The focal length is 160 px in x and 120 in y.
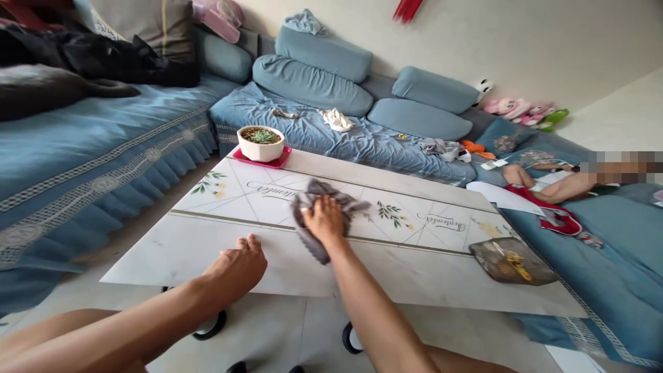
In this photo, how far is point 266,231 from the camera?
0.403 meters

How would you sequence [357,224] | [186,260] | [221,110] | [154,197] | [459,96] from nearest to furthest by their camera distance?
[186,260] < [357,224] < [154,197] < [221,110] < [459,96]

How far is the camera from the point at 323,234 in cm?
39.3

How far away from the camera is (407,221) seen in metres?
0.561

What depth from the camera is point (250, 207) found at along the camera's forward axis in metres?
0.439

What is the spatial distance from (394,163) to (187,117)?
3.822 feet

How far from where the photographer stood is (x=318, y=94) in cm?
112.6

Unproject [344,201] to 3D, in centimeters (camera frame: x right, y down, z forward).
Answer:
(6.7, 6.8, 52.7)

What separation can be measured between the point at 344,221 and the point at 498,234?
0.703 m

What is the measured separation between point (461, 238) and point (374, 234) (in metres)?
0.370

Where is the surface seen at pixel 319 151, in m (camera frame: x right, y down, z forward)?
(-0.027, -0.282, 1.004)

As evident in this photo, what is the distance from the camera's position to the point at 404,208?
605mm

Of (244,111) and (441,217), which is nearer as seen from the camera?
(441,217)

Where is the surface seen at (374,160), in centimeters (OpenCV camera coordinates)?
(32.5, -20.9, 103.5)

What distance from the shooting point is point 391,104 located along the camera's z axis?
1.270m

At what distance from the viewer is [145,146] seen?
0.612 m

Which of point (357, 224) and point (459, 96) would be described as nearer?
point (357, 224)

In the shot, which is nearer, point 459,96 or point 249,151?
point 249,151

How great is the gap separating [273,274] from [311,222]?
0.162 m

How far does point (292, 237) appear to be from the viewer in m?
0.409

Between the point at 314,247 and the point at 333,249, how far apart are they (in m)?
0.059

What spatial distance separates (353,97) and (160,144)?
3.946 feet

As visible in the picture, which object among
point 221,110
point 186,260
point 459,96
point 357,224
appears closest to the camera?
point 186,260
